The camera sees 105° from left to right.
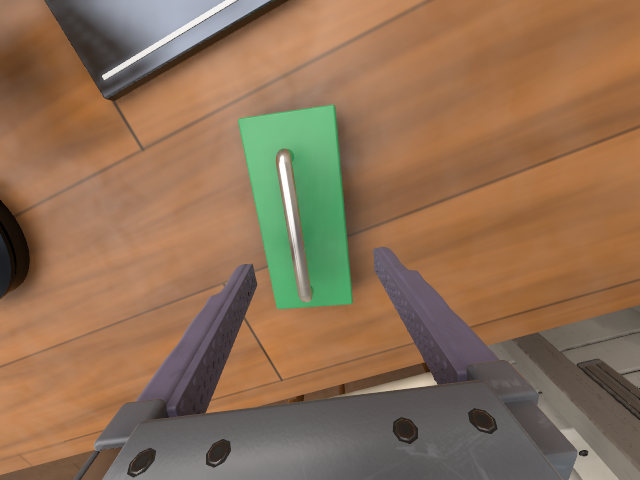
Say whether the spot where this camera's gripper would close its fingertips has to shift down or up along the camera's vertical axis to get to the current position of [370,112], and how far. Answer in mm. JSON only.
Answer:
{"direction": "up", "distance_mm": 119}

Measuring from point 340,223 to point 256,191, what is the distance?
0.229ft

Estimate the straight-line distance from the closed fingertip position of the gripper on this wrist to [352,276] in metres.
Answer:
0.09

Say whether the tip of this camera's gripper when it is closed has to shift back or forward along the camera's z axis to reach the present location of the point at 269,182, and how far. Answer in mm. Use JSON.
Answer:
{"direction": "forward", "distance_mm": 19}

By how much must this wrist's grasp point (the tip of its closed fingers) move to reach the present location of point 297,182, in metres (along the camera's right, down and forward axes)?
(-0.013, -0.062, 0.018)

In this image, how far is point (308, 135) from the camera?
0.571 ft

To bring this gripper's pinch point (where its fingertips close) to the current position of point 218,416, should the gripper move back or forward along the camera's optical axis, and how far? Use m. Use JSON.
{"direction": "back", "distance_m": 0.112}

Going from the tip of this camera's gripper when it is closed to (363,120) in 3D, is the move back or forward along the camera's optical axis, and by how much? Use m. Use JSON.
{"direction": "forward", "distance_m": 0.029}

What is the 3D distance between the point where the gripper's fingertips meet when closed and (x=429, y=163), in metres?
0.13

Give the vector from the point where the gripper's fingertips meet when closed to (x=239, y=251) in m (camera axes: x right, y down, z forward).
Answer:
(-0.075, -0.007, 0.072)

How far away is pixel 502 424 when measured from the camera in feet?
0.15

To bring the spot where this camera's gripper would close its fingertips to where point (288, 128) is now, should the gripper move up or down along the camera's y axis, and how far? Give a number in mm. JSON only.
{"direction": "up", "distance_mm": 97}

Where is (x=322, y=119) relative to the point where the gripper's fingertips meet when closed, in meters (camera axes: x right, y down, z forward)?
(0.006, -0.102, 0.003)

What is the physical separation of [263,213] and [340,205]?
0.201ft

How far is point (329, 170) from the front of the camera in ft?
0.59

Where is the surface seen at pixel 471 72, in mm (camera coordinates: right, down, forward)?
(112, -124, 182)

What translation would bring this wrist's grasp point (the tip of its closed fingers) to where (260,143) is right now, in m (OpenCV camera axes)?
(-0.039, -0.088, 0.010)

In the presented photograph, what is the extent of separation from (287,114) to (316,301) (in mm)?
151

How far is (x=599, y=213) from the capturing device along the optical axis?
0.689 feet

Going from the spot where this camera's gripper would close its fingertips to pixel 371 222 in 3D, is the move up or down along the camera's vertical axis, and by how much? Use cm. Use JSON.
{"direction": "up", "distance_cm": 3.4}
